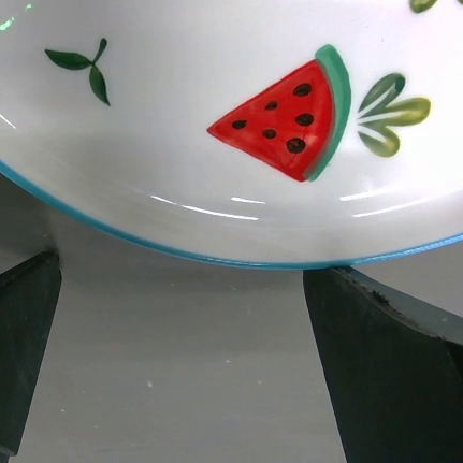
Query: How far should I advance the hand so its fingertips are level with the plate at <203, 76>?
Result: about 0.008 metres
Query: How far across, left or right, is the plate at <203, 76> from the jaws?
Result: right 0.006 metres
